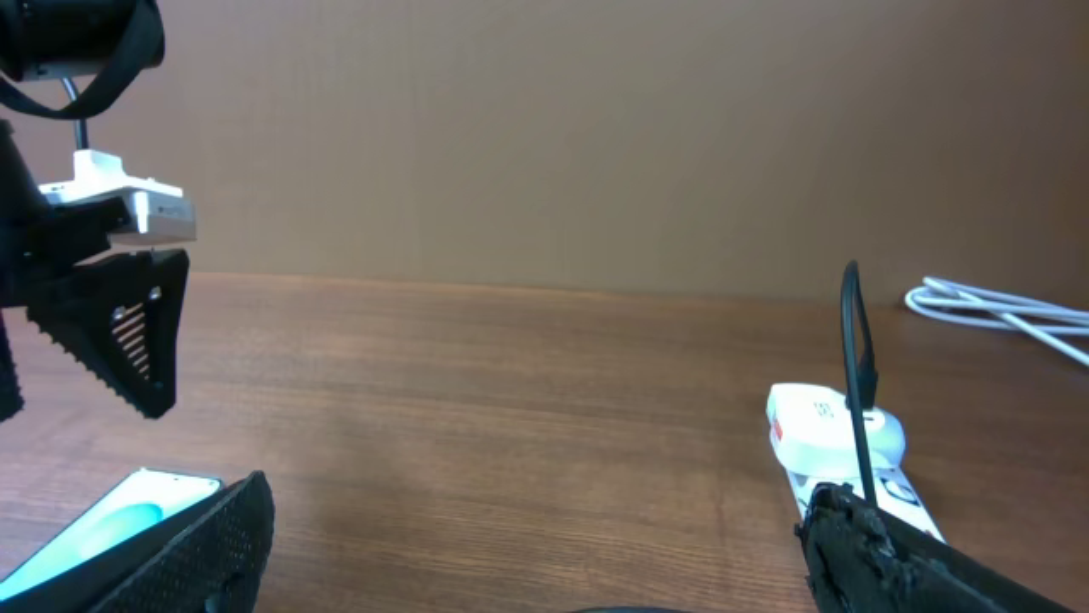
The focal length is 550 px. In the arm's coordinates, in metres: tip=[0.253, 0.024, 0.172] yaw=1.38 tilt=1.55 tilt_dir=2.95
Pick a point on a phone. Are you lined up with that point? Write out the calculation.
Phone: pixel (153, 494)
Going straight down, the gripper lands: below the image
Error right in the image: about -0.240 m
Error up in the image: about 0.185 m
Image right, in the arm's axes = (cos(yaw), sin(yaw)) = (cos(1.38), sin(1.38)) = (0.190, 0.982)
Image up, in the arm's axes = (-sin(yaw), cos(yaw)) = (-0.982, 0.190)
Move = error right * image right + error up * image up = -0.240 * (0.190, 0.982) + 0.185 * (-0.982, 0.190) = (-0.227, -0.201) m
Goal = tip + move = (0.253, 0.024) + (-0.227, -0.201) = (0.026, -0.177) m
Distance to move = sqrt((-0.227)^2 + (-0.201)^2) = 0.303 m
Lined up (within 0.02 m)? 0.303 >= 0.02, so no
